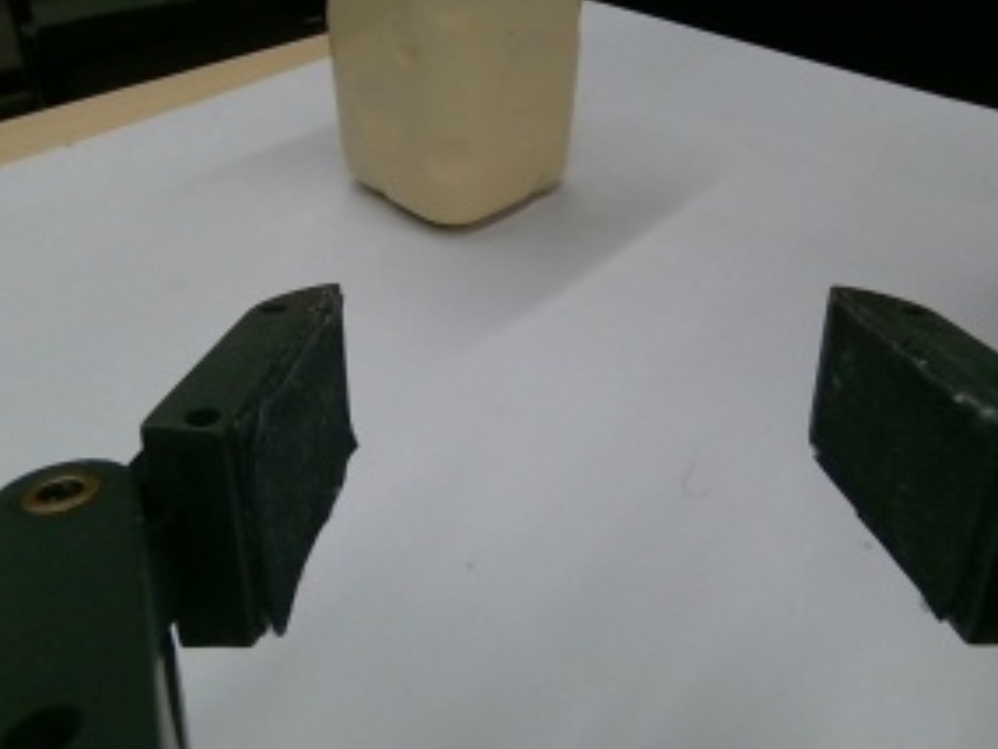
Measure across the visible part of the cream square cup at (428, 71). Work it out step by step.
Actual span ≈ 9.7 cm
Edges: (334, 71), (576, 71)
Span in the image = 576 − 334 = 242 px
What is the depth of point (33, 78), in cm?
90.7
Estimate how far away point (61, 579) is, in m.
0.060
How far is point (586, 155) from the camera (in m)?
0.383
